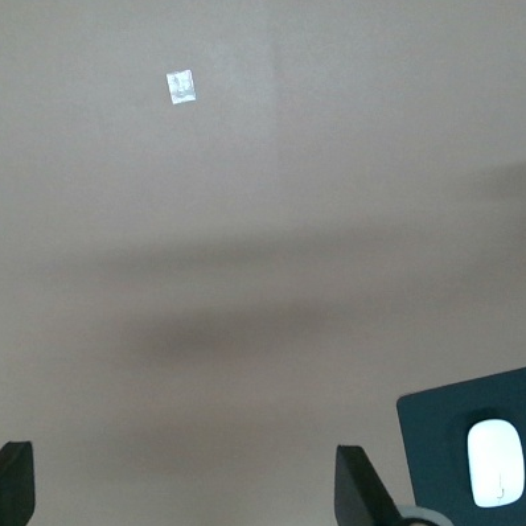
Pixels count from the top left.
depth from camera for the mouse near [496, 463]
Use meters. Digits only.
0.576
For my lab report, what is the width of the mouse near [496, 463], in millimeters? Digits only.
60
